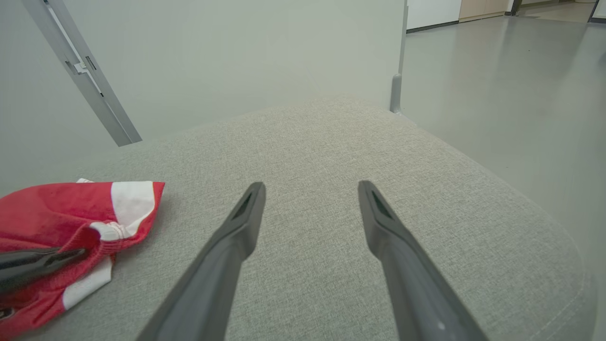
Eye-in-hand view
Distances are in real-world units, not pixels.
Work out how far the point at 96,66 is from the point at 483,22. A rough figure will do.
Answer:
Estimated: 455cm.
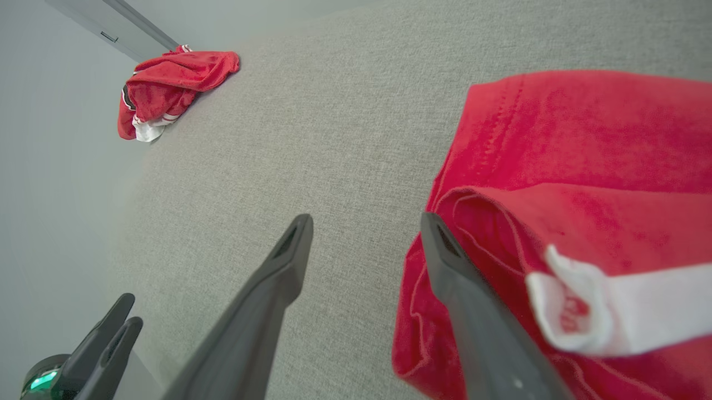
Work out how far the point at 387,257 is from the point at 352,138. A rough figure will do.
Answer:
Estimated: 10cm.
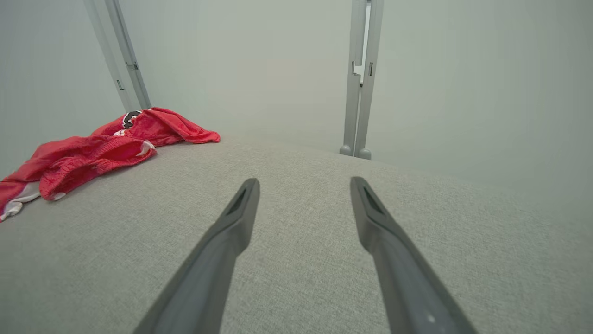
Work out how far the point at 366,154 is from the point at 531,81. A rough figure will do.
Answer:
Estimated: 43cm.
